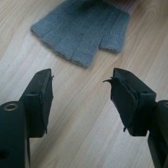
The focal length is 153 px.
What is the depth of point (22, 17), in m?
0.213
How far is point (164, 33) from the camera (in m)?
0.223
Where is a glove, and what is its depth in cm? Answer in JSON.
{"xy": [81, 31], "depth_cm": 20.3}
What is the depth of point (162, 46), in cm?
21.4
